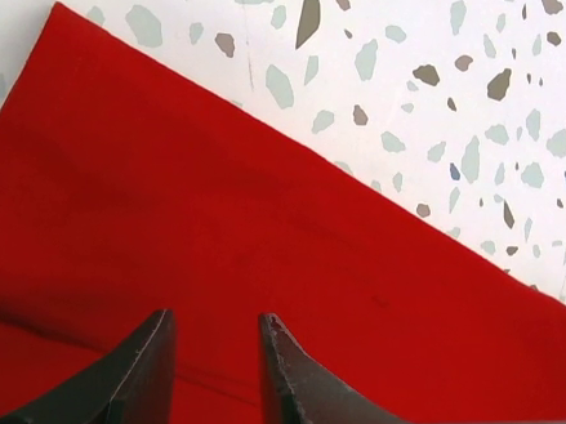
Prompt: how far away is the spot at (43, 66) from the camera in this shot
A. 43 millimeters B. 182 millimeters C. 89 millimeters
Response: B

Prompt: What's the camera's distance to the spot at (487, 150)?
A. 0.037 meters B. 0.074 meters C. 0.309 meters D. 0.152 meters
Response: C

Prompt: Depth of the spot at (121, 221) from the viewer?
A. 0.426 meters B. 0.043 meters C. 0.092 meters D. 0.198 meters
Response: D

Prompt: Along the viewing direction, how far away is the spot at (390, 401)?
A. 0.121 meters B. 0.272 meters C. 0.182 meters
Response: B

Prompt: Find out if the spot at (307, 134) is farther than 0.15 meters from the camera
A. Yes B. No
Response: A

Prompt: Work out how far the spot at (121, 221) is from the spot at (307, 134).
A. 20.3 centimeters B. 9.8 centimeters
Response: B

